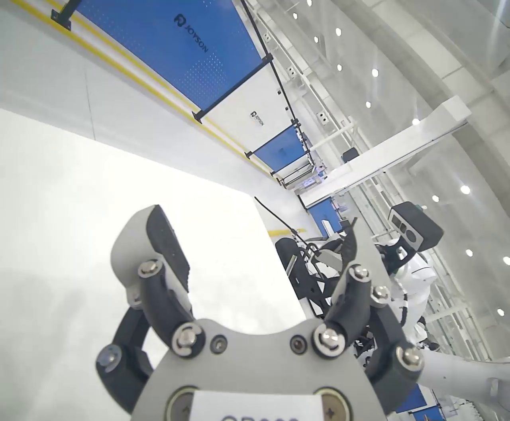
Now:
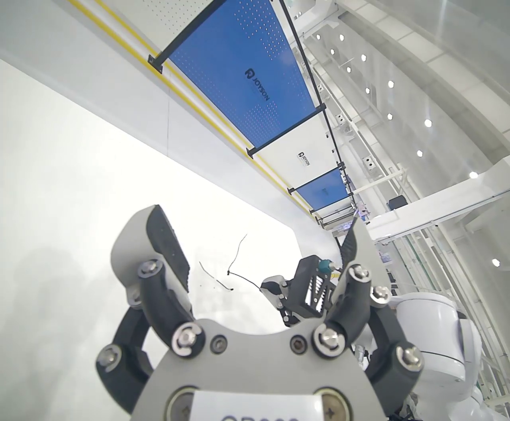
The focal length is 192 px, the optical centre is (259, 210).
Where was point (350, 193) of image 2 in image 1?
[307, 151]
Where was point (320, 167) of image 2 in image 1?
[275, 126]
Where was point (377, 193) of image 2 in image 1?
[332, 148]
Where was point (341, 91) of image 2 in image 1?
[290, 40]
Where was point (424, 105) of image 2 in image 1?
[371, 54]
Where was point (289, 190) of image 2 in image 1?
[247, 154]
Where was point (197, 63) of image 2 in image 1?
[114, 12]
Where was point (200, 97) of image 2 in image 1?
[125, 54]
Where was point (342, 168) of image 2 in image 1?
[297, 125]
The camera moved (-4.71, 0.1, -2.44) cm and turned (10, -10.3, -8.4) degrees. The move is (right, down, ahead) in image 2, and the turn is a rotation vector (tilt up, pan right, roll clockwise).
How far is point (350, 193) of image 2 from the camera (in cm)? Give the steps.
In image 1: (307, 151)
Lens distortion: small
Without the rotation = (307, 151) rotated by (-10, 10.3, 8.4) degrees = (349, 194)
Shift in x = 349 − 350 = -1 px, too small to triangulate
Estimated depth ≈ 425.4 cm
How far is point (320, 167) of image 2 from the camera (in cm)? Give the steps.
In image 1: (275, 126)
Lens distortion: small
Without the rotation = (275, 126) rotated by (-10, 10.3, 8.4) degrees = (318, 167)
Shift in x = 318 − 320 = -2 px, too small to triangulate
Estimated depth ≈ 333.9 cm
